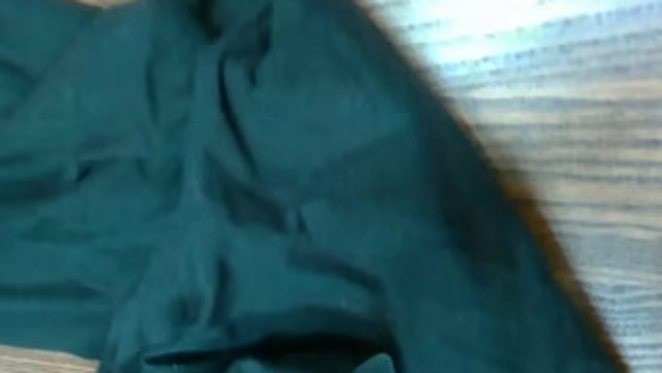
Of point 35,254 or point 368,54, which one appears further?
point 35,254

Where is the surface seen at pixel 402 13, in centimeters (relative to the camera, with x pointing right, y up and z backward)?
(2.5, 6.3, -26.1)

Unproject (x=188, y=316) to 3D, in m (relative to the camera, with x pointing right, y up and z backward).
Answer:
(-0.057, -0.053, -0.274)

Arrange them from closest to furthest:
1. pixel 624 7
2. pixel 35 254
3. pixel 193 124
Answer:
1. pixel 624 7
2. pixel 193 124
3. pixel 35 254

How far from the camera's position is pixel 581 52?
0.804 feet

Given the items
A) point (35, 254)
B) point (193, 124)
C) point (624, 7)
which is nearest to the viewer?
point (624, 7)

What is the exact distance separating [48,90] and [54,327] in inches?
4.57

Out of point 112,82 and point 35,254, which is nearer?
point 112,82

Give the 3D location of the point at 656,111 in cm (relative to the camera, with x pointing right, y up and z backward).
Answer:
(10.7, 2.4, -24.1)

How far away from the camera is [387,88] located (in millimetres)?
249

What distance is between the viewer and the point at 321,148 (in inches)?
10.07

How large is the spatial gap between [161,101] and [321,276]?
0.09m

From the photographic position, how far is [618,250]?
0.834ft

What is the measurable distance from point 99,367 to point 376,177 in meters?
0.17

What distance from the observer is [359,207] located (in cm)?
25.4

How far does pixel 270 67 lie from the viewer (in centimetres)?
25.3

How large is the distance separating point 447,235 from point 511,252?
0.02 meters

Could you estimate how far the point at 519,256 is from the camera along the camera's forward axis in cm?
25.3

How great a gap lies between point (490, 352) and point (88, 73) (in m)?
0.19

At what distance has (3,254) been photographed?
1.032ft

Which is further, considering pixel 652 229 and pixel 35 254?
pixel 35 254

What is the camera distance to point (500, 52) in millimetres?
253

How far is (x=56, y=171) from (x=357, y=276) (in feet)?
0.48
